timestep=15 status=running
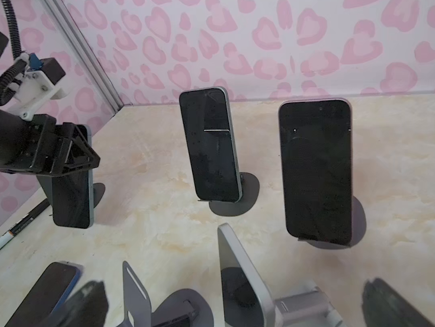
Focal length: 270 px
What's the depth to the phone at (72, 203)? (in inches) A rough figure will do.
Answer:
15 inches
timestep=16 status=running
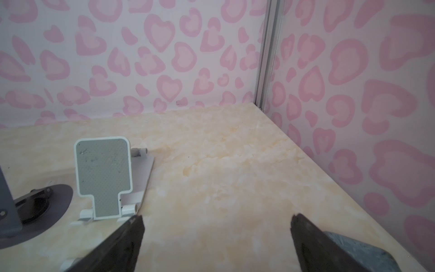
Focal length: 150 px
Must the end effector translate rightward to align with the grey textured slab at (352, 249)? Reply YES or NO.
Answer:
YES
